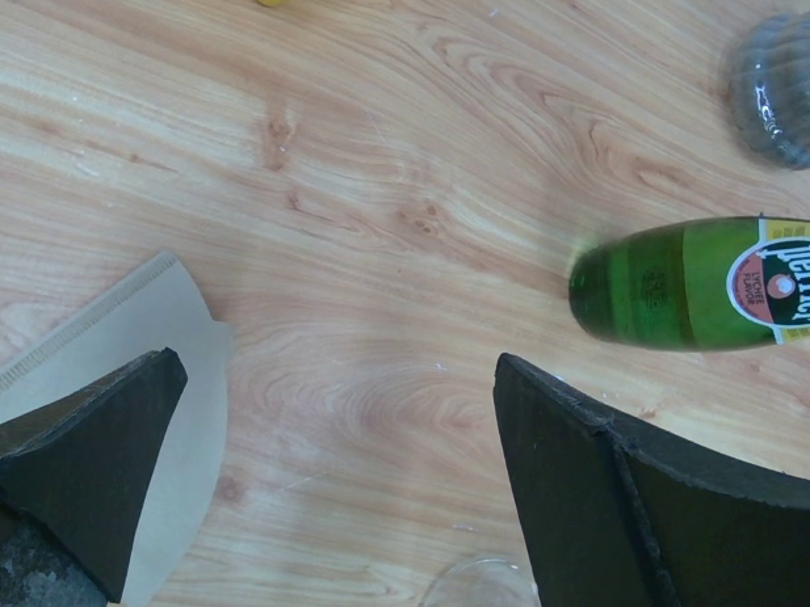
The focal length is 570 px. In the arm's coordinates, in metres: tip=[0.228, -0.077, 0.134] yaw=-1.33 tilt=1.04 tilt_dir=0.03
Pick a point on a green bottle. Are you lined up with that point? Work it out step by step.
Green bottle: at (713, 285)
Where the gripper would land, going straight down: (238, 360)
Error right in the image ~ 0.195 m
Error up in the image ~ 0.036 m
Image right, in the arm's axes = (cos(yaw), sin(yaw)) = (cos(-1.33), sin(-1.33)) = (0.238, -0.971)
Image up, in the arm's axes = (-sin(yaw), cos(yaw)) = (0.971, 0.238)
Move = error right * image right + error up * image up = 0.195 * (0.238, -0.971) + 0.036 * (0.971, 0.238) = (0.081, -0.181) m
New position = tip + move = (0.228, -0.077) + (0.081, -0.181) = (0.309, -0.258) m
Length of the move = sqrt(0.081**2 + (-0.181)**2) = 0.198 m
Lined up (within 0.02 m)? 0.198 >= 0.02, so no
